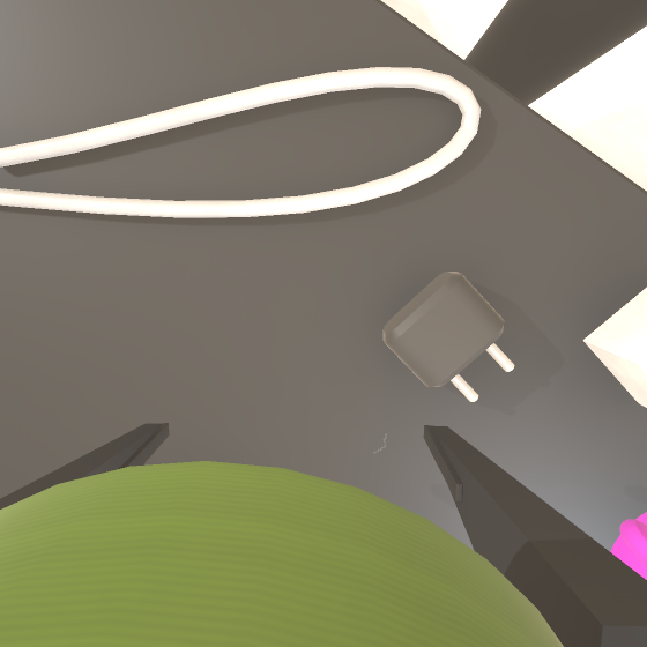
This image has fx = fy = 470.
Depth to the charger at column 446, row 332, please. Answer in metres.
0.18 m
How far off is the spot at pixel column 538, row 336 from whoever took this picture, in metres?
0.20 m
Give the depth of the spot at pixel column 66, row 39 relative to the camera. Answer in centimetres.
18 cm
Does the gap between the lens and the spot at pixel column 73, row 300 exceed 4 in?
yes
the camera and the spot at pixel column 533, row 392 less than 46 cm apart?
yes
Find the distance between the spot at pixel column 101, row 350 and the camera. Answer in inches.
8 in
